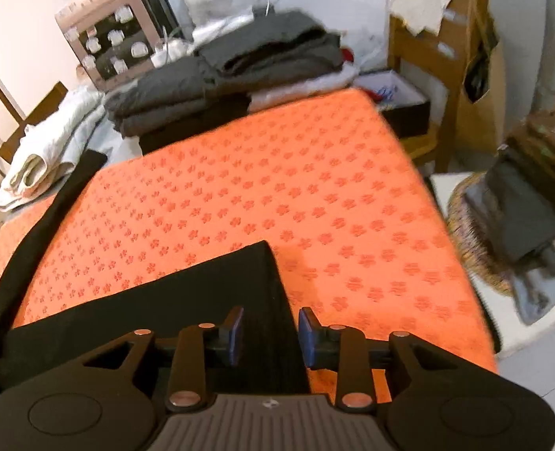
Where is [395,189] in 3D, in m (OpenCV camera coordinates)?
(0.109, -0.035, 0.254)

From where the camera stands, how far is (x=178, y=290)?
237 mm

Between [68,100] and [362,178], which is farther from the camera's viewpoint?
[68,100]

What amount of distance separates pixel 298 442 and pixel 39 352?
35.6cm

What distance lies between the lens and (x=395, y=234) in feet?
0.753

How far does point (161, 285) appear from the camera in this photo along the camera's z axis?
0.245 meters

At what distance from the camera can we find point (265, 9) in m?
0.576

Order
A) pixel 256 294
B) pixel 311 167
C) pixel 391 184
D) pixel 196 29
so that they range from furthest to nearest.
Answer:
pixel 196 29 → pixel 311 167 → pixel 391 184 → pixel 256 294

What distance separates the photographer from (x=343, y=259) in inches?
9.00

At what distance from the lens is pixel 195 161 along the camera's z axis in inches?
14.11

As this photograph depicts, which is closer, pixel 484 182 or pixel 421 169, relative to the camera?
pixel 484 182

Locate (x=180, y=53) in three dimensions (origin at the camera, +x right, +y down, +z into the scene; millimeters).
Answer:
(-227, -413, 587)

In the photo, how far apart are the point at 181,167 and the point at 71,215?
8.27 inches

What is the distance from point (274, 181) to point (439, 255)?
174mm

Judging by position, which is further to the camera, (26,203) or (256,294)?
(26,203)

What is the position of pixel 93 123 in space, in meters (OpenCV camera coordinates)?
(-0.430, -0.247, 0.565)

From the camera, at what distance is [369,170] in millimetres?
277

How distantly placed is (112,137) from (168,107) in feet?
0.751

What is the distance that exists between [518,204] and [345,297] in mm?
415

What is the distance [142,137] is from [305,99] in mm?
240

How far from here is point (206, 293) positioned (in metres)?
0.228

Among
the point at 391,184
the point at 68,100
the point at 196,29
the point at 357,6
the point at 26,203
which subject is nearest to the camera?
the point at 391,184

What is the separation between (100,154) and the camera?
0.437 meters
